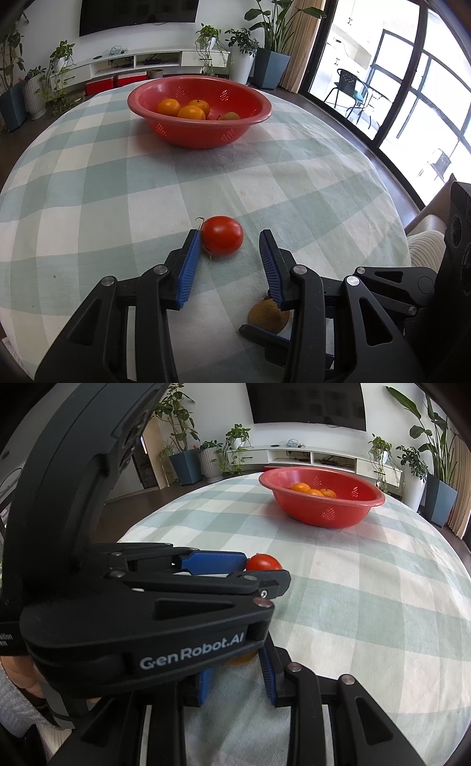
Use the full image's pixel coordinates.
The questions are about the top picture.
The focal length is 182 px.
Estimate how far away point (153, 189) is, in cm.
16.7
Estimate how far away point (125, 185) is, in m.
0.162
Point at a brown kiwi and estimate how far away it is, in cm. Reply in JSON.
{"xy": [268, 315], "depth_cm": 9.2}
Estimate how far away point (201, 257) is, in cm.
13.3
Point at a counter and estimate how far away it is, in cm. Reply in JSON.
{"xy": [88, 183], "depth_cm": 15.2}
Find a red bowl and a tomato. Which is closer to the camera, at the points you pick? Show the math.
Red bowl: pixel (200, 133), depth ≈ 17.7 cm
Tomato: pixel (222, 235), depth ≈ 12.2 cm
Comparison: 12.2 < 17.7
Closer to the camera: tomato
